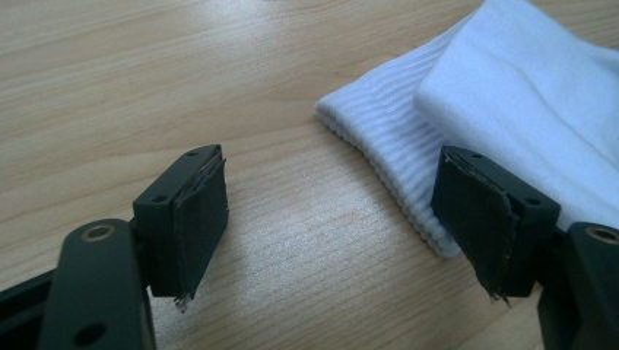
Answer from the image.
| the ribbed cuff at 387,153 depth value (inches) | 4 |
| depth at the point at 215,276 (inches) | 4 |
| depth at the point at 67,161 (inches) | 4 |
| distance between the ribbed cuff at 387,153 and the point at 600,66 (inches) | 4 |
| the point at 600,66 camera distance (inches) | 5 |
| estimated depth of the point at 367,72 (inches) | 5 |
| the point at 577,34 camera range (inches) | 6 |
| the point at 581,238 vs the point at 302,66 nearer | point at 581,238 |
